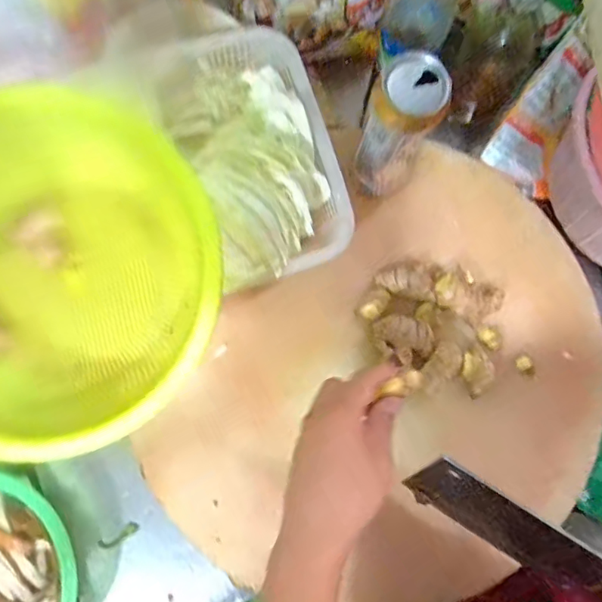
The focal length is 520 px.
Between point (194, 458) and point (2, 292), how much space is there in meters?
0.22

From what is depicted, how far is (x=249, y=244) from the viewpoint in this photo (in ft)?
1.43

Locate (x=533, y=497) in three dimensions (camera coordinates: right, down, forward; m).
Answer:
(0.210, 0.177, 0.473)

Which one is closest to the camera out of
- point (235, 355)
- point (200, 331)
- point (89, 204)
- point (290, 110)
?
point (200, 331)

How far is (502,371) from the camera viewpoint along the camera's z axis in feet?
1.65

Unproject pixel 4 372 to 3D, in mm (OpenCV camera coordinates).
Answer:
(-238, 58, 421)

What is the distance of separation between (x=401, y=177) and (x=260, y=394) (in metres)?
0.26

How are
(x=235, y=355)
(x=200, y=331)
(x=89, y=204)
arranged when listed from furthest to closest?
(x=235, y=355)
(x=89, y=204)
(x=200, y=331)

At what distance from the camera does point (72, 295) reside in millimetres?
433

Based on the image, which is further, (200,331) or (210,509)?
(210,509)

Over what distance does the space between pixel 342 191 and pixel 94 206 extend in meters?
0.21

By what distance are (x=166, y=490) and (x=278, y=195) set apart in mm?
281

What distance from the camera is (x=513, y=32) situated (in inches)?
20.03

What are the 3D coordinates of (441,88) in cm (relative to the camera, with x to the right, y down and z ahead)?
(10.8, -16.4, 40.4)

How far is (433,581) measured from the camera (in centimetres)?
47.8

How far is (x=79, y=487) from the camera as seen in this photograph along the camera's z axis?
0.51m

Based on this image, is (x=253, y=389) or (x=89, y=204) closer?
(x=89, y=204)

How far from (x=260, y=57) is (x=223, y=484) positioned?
396mm

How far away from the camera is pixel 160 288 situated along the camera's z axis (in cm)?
43.6

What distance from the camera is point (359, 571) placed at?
0.49 m

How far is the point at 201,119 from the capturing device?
0.48m

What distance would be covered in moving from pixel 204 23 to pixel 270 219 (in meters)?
0.25

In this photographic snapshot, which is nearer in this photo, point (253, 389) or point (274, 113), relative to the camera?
point (274, 113)
